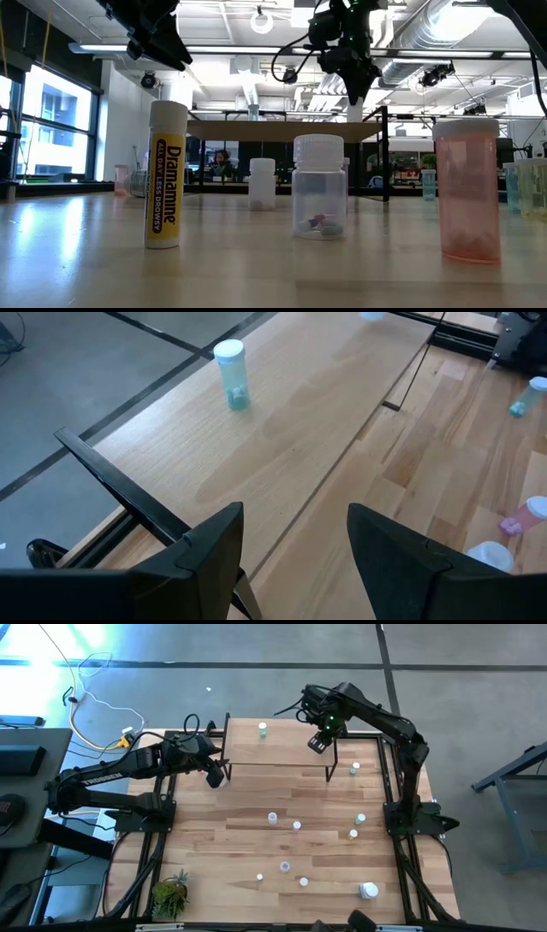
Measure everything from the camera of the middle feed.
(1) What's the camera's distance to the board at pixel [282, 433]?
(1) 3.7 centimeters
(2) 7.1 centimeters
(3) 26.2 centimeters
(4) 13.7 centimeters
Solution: 3
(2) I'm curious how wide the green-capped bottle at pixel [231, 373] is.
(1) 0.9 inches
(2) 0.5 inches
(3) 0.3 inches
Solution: 1
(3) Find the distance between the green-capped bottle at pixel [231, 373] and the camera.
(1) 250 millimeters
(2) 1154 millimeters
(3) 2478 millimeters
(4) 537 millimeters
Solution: 1
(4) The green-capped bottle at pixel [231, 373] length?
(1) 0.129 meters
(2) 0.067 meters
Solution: 2
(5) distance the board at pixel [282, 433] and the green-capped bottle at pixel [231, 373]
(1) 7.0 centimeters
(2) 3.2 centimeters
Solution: 1
